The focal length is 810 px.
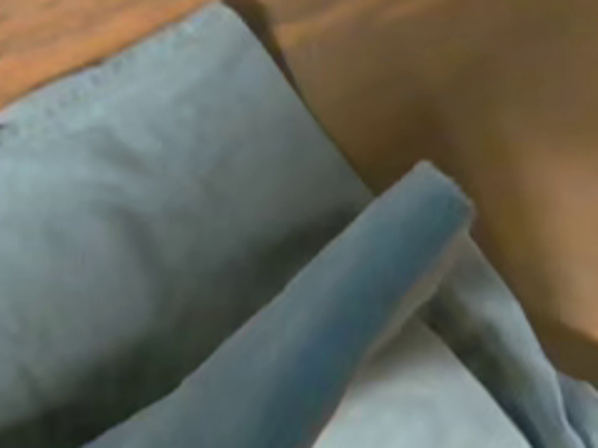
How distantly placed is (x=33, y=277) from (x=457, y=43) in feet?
0.624

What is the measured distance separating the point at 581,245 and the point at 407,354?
0.075 meters

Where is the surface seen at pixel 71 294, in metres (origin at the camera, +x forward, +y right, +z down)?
(0.321, -0.093, 0.029)

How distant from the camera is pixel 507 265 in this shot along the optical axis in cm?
29.5

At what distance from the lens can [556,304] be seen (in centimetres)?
29.0

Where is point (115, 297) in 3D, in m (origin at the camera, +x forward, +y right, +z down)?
(0.318, -0.074, 0.030)

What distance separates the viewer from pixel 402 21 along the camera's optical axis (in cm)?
31.4

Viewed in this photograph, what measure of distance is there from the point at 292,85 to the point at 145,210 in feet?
0.249

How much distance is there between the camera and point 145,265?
318mm

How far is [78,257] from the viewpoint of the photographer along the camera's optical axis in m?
0.323

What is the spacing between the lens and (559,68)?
0.989 ft

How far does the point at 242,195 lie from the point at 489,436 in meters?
0.126

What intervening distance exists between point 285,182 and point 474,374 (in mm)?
100

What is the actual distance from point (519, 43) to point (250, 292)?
13.5 centimetres

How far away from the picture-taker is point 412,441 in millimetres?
273

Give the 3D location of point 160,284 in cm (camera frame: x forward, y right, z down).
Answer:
(31.6, -5.5, 2.4)

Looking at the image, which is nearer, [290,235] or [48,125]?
[290,235]

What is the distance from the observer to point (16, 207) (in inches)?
13.03

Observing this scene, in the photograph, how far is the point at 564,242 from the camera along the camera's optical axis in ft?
0.960
